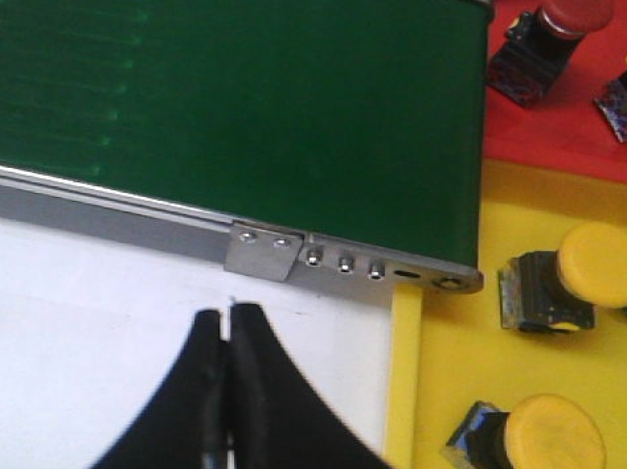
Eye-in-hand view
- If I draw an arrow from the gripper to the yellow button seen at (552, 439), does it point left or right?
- right
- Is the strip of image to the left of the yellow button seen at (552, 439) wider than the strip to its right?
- yes
